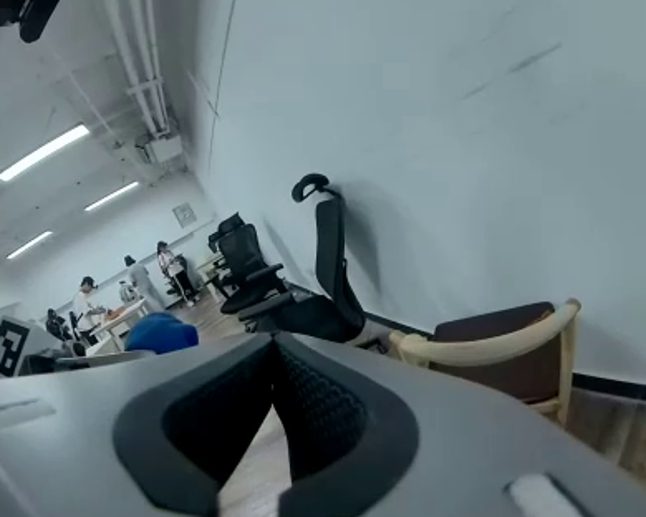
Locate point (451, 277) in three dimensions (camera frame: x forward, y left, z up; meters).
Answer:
(1.002, -0.521, -0.087)

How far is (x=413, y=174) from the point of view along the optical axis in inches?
33.85

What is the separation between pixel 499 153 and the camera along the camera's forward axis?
22.95 inches

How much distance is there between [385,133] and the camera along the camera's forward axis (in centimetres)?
83.6

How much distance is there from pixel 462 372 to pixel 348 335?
0.622m

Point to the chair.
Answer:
(504, 350)

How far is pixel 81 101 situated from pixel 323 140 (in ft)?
10.134

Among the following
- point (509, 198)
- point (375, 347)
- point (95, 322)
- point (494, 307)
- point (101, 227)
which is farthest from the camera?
point (101, 227)

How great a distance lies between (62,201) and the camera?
2.902m

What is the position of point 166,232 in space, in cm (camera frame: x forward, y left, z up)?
(410.9, 292.1, 40.9)

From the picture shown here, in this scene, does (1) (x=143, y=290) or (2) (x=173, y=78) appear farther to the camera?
(1) (x=143, y=290)

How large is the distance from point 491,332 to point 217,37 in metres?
2.136

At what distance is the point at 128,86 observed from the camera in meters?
1.537

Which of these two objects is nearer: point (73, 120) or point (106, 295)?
point (73, 120)

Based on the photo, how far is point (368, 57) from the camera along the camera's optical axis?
66.9 cm

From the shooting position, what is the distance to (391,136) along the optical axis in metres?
0.825

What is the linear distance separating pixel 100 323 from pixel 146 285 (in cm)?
130.3

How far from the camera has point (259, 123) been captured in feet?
4.864
